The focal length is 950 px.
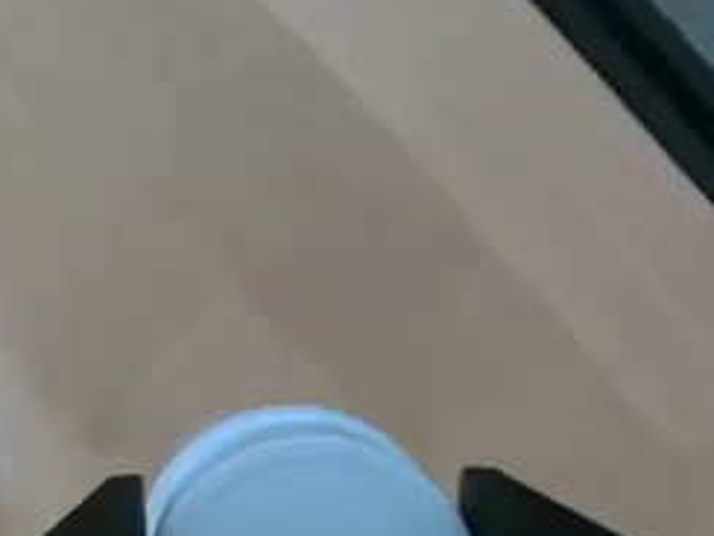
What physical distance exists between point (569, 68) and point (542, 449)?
8.4cm

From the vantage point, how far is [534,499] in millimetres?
98

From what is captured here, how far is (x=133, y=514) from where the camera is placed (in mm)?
90

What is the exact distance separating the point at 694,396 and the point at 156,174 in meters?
0.128

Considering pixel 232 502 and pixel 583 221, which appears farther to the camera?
pixel 583 221

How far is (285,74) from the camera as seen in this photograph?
20.9 cm

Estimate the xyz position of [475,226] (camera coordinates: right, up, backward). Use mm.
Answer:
(25, 9, -215)

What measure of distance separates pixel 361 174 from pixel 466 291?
0.034m

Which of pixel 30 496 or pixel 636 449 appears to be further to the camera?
pixel 636 449

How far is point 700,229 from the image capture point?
0.734ft

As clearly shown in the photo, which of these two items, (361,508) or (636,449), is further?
(636,449)

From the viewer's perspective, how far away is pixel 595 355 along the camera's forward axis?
218 millimetres

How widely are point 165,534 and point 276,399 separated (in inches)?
4.46

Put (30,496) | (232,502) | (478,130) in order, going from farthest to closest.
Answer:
(478,130) → (30,496) → (232,502)

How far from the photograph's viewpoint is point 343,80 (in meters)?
0.211

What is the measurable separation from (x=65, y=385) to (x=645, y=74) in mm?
144

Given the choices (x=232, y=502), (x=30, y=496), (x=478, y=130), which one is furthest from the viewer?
(x=478, y=130)

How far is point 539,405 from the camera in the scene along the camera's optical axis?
215mm

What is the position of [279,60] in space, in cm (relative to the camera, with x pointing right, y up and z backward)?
(-1.8, 4.5, -20.9)

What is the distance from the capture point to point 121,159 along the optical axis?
201 millimetres

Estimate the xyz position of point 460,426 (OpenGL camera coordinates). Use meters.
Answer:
(0.022, -0.035, -0.211)

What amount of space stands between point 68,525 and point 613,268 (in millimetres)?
158

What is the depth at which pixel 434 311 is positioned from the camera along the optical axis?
0.694 ft
